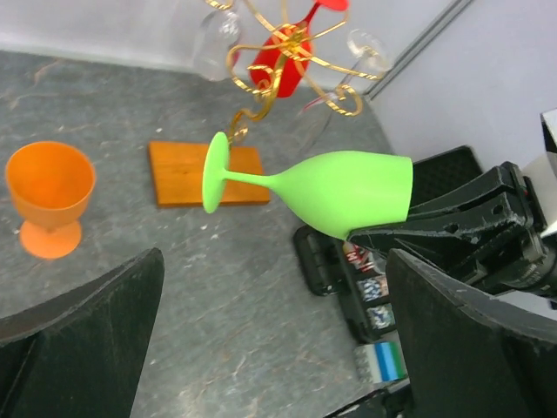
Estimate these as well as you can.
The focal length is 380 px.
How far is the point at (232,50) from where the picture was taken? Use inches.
Looks like 22.0 in.
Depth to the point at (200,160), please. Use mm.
The camera is 682 mm from the point at (200,160).
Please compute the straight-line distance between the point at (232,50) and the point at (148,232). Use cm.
Just about 30.8 cm.
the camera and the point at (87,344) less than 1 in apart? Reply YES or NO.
NO
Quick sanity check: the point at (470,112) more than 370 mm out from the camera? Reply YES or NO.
YES
